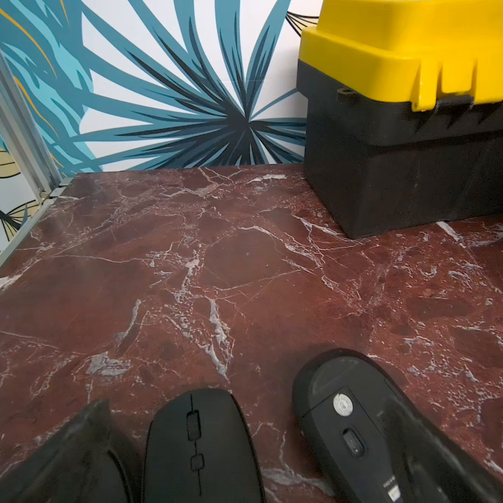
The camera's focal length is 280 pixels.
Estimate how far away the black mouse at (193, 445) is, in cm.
15.1
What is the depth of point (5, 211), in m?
0.39
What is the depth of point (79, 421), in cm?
8.0
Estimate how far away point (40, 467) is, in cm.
6.5
